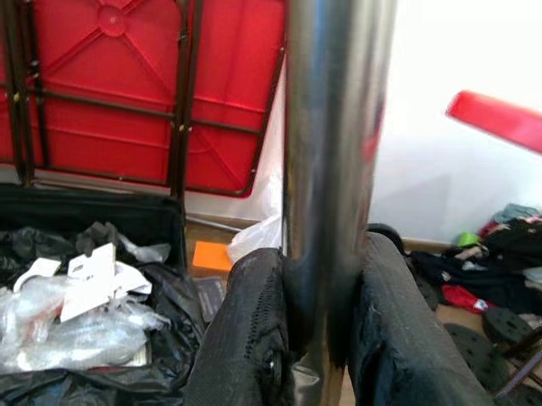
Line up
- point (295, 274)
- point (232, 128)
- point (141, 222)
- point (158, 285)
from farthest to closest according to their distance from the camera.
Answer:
point (232, 128), point (141, 222), point (158, 285), point (295, 274)

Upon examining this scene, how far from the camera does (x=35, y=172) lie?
0.96m

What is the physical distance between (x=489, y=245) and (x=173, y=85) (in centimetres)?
126.6

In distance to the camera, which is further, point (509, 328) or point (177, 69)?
point (509, 328)

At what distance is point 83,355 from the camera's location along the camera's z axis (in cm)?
57.3

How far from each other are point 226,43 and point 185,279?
1.974 ft

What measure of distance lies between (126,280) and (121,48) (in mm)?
572

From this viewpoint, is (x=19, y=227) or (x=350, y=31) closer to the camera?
(x=350, y=31)

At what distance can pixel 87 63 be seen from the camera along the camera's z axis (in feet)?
2.82

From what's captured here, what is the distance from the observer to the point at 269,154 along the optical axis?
114.1 cm

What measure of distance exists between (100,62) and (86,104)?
0.12 meters

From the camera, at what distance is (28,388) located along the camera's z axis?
506 mm

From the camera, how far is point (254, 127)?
1.01 metres

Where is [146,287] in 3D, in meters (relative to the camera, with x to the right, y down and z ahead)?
(-0.249, 0.175, 0.683)

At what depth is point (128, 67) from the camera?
0.88 metres

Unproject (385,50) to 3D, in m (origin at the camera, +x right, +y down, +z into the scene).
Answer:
(0.026, -0.034, 0.077)

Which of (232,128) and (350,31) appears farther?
(232,128)

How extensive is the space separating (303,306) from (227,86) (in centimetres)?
93.8

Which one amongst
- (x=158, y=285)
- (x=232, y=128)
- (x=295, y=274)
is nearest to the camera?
(x=295, y=274)

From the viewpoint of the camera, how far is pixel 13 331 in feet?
1.90

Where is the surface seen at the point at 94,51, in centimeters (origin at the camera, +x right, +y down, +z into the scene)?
(-43.9, -36.9, 84.8)

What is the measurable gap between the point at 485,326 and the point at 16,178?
156.1 centimetres

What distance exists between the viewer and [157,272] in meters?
0.69
